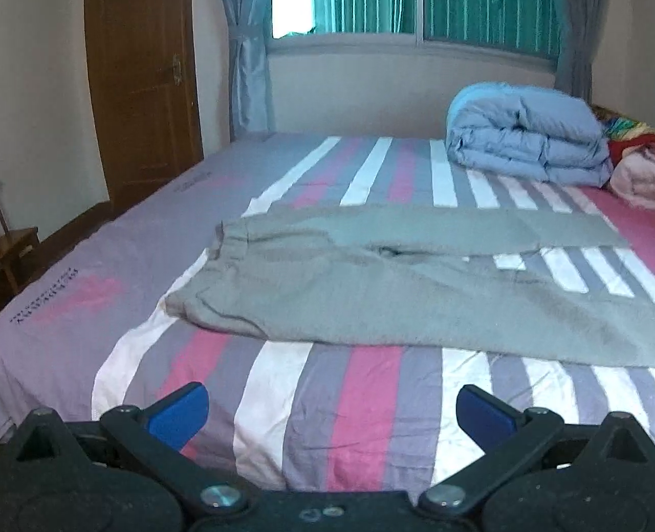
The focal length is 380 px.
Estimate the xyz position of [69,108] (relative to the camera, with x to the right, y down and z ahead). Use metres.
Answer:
(-1.781, -1.145, 2.063)

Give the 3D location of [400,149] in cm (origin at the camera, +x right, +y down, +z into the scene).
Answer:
(25.5, -41.7, 129.8)

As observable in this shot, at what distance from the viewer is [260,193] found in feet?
3.013

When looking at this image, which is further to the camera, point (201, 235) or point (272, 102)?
point (272, 102)

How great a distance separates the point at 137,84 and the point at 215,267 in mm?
2114

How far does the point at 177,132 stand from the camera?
7.021ft

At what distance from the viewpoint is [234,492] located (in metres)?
0.059

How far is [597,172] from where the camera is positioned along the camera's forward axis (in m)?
0.977

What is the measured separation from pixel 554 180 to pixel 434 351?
0.892 m

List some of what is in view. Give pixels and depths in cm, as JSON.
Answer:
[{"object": "pants", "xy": [394, 276], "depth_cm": 52.6}]

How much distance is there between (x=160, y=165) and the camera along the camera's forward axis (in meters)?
2.281

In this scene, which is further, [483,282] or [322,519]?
[483,282]

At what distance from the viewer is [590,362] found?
1.257 ft

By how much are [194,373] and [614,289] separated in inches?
25.80

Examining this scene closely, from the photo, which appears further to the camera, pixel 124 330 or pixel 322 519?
pixel 124 330

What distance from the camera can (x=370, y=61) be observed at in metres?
1.759

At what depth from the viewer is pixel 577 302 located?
1.575 feet

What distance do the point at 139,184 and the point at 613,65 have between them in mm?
3027
